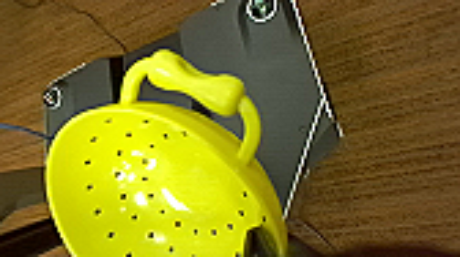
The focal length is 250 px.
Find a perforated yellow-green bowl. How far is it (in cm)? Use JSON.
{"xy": [160, 192], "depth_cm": 15.2}
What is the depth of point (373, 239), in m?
0.58
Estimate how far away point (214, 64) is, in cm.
47.0
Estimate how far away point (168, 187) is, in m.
0.15
